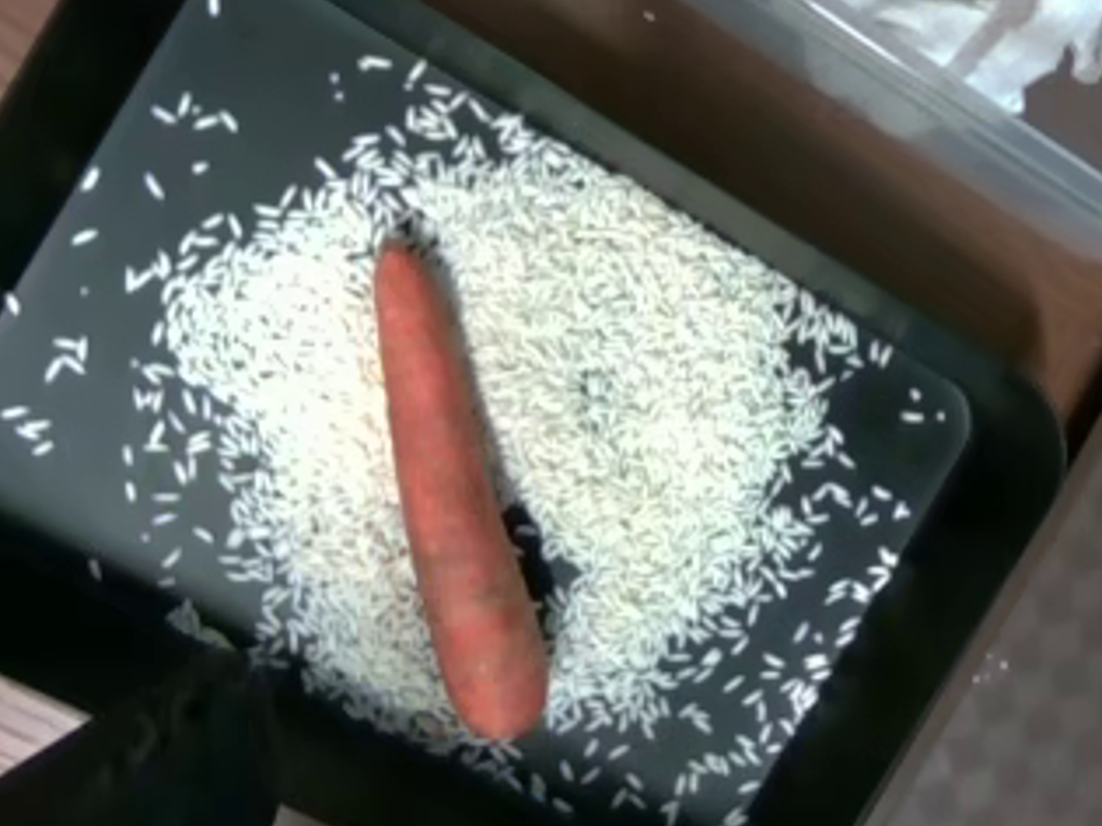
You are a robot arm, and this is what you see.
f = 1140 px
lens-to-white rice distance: 31.9 centimetres
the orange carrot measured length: 13.1 centimetres
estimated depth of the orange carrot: 29.2 centimetres
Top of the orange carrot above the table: 3.0 centimetres
